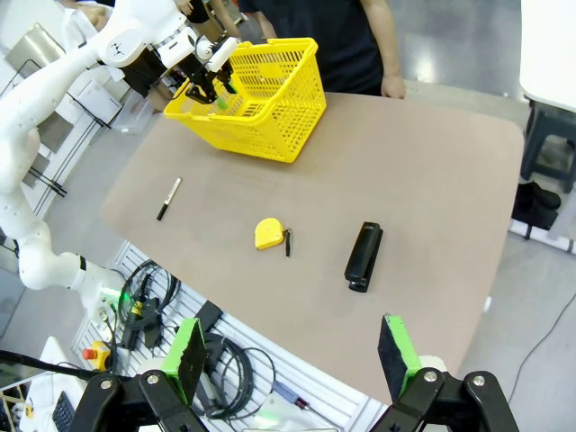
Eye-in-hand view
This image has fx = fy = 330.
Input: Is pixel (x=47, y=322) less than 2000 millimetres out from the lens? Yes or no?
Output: no
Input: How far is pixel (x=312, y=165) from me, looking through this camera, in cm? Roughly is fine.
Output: 72 centimetres
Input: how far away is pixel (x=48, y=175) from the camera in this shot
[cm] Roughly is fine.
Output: 344 centimetres
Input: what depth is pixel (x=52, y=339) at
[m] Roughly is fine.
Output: 1.02 metres
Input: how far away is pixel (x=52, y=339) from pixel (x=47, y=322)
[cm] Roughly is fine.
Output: 205 centimetres
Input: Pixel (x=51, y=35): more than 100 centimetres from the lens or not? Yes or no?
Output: yes
